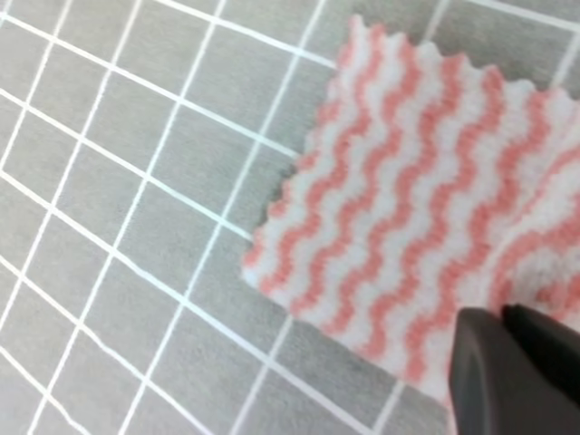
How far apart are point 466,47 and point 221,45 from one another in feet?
0.348

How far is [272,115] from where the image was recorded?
0.764 ft

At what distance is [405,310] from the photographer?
0.192 metres

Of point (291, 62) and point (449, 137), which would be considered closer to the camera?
point (449, 137)

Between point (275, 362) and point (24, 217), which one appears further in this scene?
point (24, 217)

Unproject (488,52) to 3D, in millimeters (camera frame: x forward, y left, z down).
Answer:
(197, -74, -64)

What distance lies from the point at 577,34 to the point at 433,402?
13.3cm

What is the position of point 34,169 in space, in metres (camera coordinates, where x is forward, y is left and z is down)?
(0.294, 0.130, -0.034)

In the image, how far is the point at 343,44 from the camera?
0.221m

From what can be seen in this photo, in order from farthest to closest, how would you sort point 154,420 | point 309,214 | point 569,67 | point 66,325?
1. point 66,325
2. point 154,420
3. point 309,214
4. point 569,67

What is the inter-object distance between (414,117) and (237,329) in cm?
10.9

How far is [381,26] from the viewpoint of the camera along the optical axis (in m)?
0.215

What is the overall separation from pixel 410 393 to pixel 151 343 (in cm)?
11.6

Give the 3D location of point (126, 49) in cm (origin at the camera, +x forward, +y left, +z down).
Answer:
(27.3, 7.5, -9.1)

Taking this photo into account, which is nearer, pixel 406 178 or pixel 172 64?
pixel 406 178

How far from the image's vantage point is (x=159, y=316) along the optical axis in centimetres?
24.8

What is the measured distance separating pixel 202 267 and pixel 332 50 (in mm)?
106

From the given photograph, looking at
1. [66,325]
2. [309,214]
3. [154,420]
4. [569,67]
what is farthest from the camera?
[66,325]

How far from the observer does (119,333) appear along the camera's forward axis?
0.257 m

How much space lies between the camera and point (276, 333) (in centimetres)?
22.1

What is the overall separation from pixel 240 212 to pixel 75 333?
106 millimetres

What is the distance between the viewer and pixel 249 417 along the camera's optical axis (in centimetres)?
22.2

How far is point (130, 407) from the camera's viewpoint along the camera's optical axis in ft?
0.818
